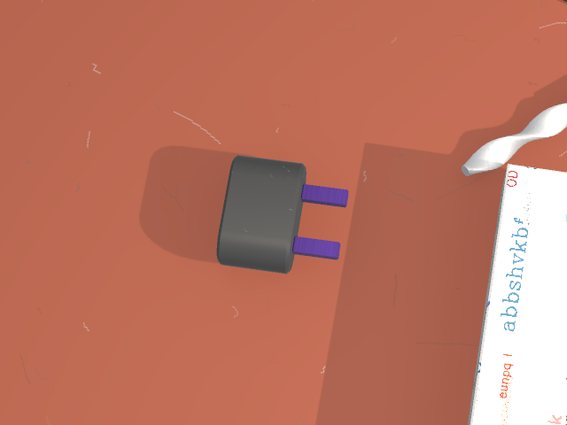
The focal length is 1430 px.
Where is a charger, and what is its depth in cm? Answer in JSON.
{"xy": [270, 215], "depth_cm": 56.0}
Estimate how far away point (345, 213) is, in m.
0.582
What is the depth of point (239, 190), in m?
0.564
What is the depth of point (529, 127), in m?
0.579
